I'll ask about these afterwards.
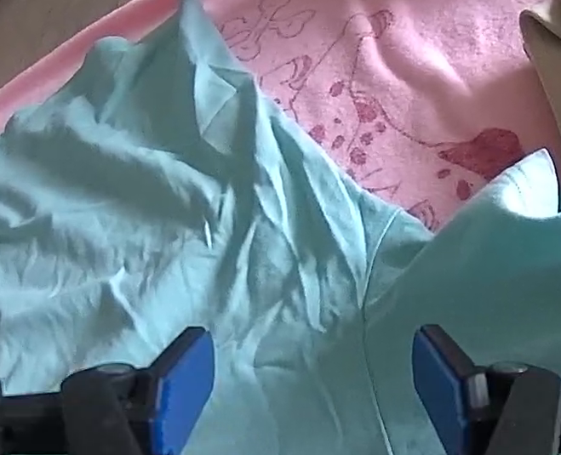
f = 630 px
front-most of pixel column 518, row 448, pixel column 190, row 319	Pixel column 518, row 448
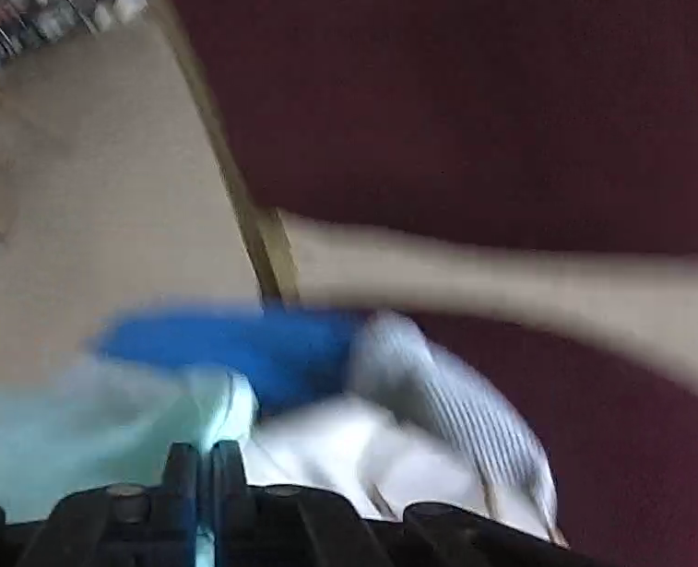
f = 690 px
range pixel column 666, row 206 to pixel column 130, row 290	1.310 metres
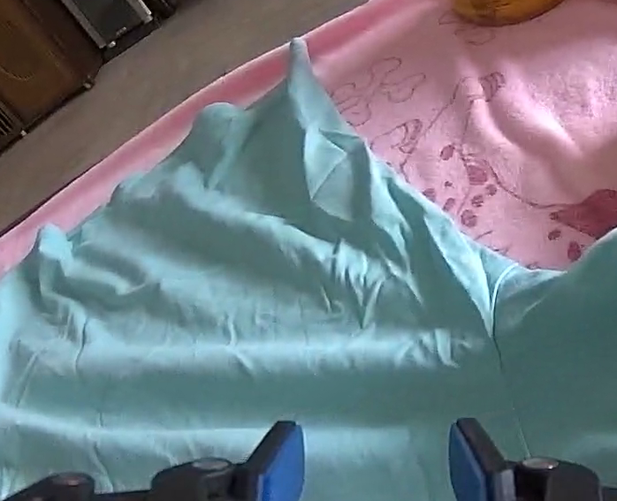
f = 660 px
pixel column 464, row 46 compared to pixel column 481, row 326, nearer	Pixel column 481, row 326
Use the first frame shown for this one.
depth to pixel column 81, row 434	0.077 metres
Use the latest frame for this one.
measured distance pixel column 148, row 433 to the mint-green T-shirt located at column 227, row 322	0.068 metres
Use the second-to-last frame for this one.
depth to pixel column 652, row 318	0.330 metres
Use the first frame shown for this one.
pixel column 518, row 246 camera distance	0.177 metres
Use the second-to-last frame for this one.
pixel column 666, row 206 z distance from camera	0.290 metres
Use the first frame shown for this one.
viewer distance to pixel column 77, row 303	0.309 metres
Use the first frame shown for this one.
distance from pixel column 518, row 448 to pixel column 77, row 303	0.272 metres
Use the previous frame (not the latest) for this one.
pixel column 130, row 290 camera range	1.442 metres
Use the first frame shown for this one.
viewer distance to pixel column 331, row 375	0.220 metres
